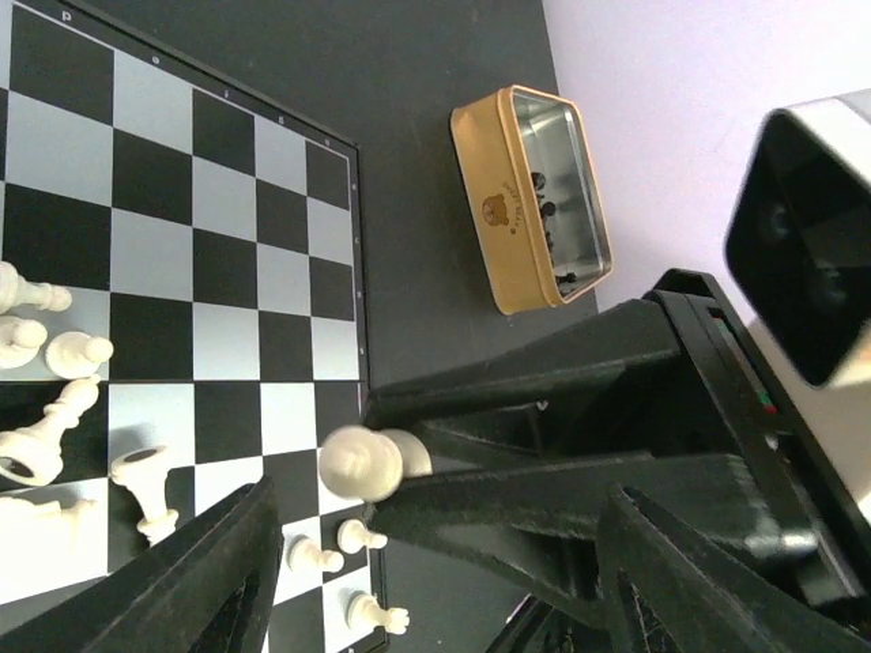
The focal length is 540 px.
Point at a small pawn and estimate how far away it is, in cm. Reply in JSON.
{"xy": [364, 615], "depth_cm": 25.8}
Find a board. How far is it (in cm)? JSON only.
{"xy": [192, 210], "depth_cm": 22.0}
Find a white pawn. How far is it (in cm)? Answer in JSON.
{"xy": [76, 354], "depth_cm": 17.0}
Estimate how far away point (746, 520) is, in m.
0.103
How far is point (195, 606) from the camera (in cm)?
5.4
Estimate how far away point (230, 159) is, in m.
0.239
